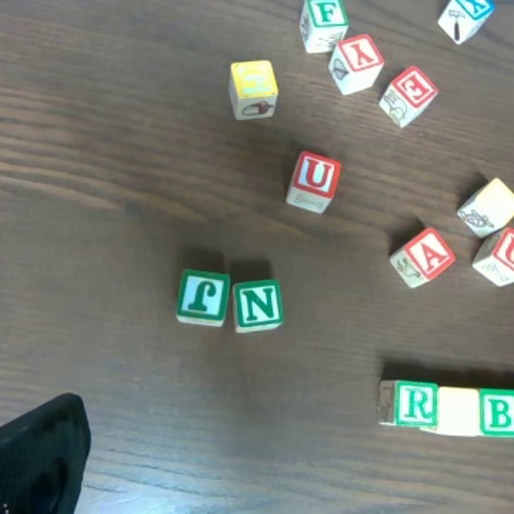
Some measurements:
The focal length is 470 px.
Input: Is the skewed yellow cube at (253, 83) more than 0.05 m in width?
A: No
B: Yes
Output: A
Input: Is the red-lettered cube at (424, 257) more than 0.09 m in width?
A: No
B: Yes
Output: A
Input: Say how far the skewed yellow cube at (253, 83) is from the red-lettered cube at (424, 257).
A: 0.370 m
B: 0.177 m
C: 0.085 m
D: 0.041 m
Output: B
